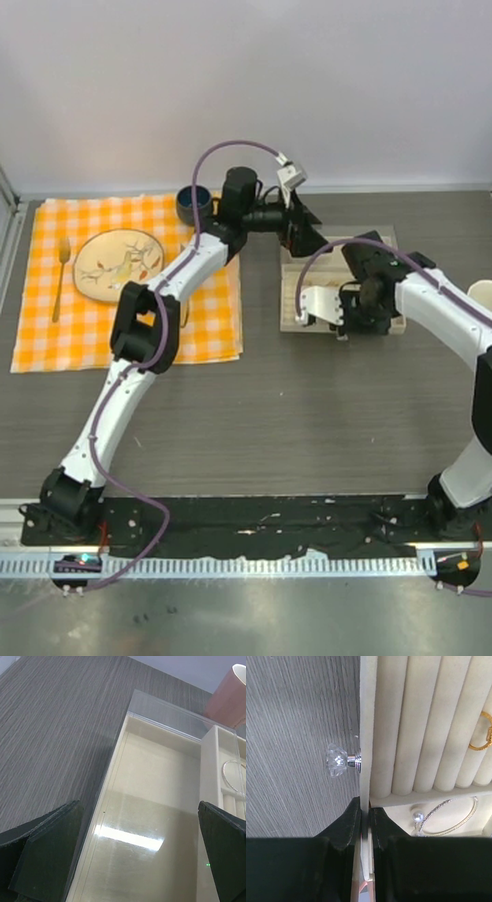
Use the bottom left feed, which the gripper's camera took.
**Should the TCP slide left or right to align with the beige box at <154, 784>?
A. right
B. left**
A

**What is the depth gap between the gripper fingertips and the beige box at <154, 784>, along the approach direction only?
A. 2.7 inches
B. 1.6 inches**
A

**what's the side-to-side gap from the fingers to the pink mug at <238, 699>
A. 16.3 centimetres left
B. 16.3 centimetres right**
B

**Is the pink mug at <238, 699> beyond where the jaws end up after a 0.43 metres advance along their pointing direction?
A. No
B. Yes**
A

